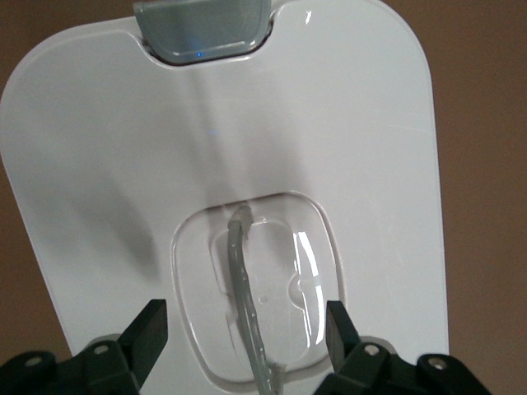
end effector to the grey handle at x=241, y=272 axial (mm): 21
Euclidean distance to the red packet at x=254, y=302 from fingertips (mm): No red packet in this image.
